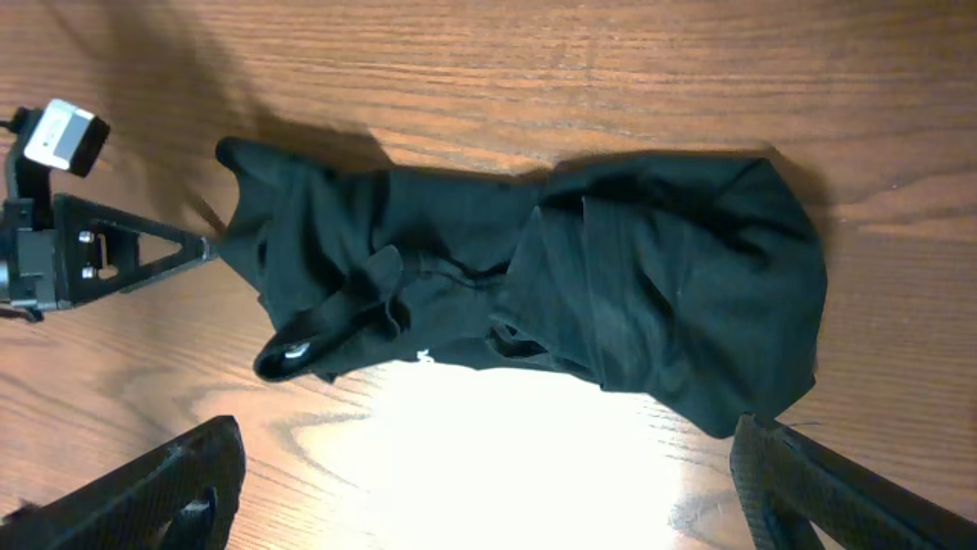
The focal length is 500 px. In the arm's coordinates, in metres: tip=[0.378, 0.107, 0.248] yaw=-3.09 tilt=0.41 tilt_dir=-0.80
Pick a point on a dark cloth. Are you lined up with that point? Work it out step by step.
Dark cloth: at (626, 275)
Where the gripper would land: (583, 290)
Offset right in the image ≈ 0.025 m
Offset up in the image ≈ 0.011 m
Image right, in the arm's axes = (cos(yaw), sin(yaw)) = (cos(-3.09), sin(-3.09)) = (-0.999, -0.052)
Image up, in the arm's axes = (-sin(yaw), cos(yaw)) = (0.052, -0.999)
Move = offset right · image right + offset up · image up = 0.025 · (-0.999, -0.052) + 0.011 · (0.052, -0.999) = (-0.024, -0.012) m
New position = tip + move = (0.378, 0.107) + (-0.024, -0.012) = (0.354, 0.095) m
Distance to move = √((-0.024)² + (-0.012)²) = 0.027 m
Lined up (within 0.02 m)? 0.027 ≥ 0.02, so no
